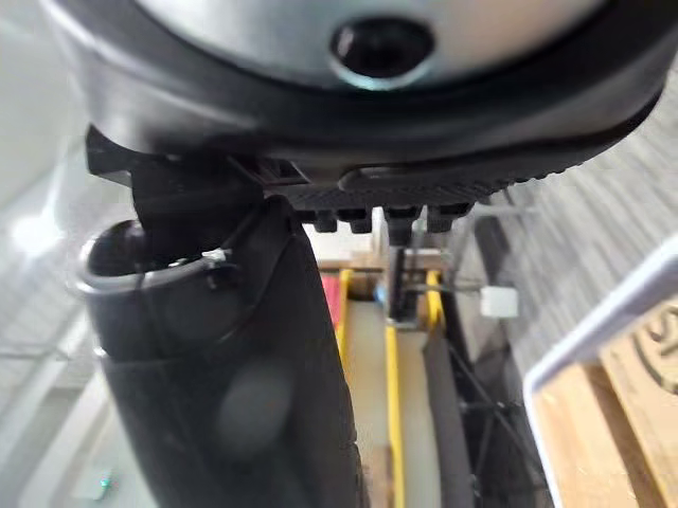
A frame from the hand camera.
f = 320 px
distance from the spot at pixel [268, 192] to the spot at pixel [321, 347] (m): 0.04
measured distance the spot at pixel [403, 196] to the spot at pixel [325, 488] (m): 0.07
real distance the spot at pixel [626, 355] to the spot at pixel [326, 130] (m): 0.42
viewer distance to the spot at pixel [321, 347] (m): 0.07
